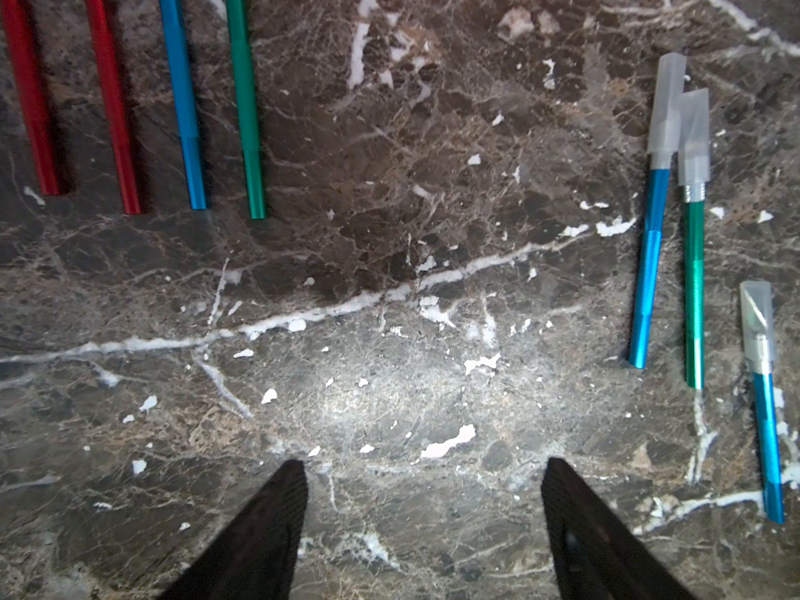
<question>Panning which way, right or left, would bring the translucent protective cap at 664,131 through the centre of the view before it exits?</question>
<answer>right</answer>
<question>If the camera were level and pointing due north, would the translucent protective cap at 664,131 be toward the east or west?</question>
<answer>east</answer>
<question>The translucent plastic cap at 695,106 should sit in the middle of the final image. Trimming is not allowed, only adding canvas: which side, right or left?</question>
<answer>right</answer>
<question>If the robot kept only the right half of the image, would the translucent plastic cap at 695,106 still be visible?</question>
<answer>yes</answer>
